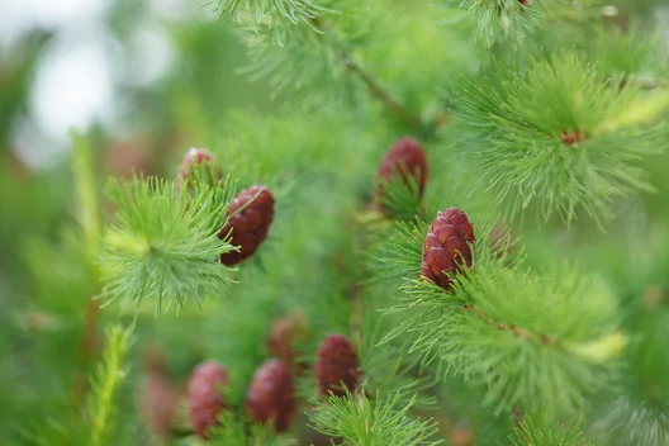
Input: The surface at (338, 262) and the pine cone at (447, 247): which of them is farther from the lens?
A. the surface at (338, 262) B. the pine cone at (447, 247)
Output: A
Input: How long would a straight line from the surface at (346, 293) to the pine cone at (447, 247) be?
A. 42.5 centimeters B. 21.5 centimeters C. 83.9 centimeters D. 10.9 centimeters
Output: D
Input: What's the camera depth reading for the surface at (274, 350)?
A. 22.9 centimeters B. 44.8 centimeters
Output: B
